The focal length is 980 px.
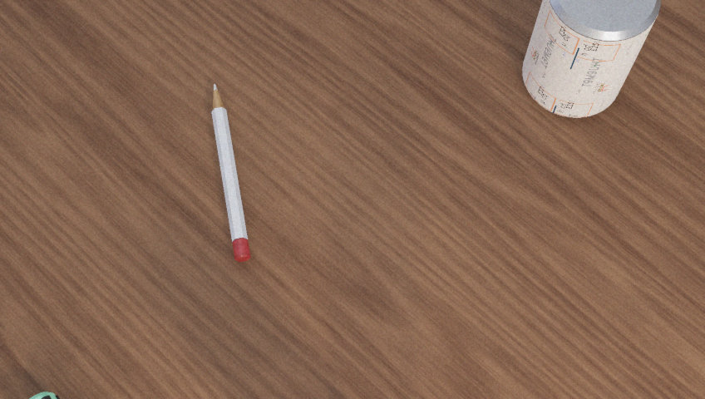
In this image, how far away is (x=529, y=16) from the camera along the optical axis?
759 millimetres

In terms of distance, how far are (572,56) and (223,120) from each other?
0.820ft

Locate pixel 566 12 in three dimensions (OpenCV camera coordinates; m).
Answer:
(0.138, -0.121, 0.628)

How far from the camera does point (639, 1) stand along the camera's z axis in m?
0.632

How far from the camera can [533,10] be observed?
76.1 centimetres

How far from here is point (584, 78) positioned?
0.667 metres

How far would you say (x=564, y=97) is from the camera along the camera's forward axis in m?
0.695

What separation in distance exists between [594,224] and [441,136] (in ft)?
0.413

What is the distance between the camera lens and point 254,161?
2.313ft

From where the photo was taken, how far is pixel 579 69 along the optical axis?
659mm

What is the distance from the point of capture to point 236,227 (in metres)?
0.673

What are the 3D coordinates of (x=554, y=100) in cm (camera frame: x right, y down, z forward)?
(14.6, -7.2, 70.3)

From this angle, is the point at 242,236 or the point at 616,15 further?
the point at 242,236

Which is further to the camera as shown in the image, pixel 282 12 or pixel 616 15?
pixel 282 12

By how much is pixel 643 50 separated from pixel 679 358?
0.241 meters

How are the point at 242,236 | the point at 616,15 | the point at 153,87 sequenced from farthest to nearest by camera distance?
the point at 153,87 > the point at 242,236 > the point at 616,15

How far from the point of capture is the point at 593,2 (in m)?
0.631

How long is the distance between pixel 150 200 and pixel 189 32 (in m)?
0.143

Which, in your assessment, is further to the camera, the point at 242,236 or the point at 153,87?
the point at 153,87

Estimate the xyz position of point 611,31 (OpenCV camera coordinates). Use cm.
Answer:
(16.5, -10.7, 62.2)

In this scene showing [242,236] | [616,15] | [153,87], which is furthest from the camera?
[153,87]

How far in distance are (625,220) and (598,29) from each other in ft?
0.474

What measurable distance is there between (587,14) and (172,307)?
1.100 feet
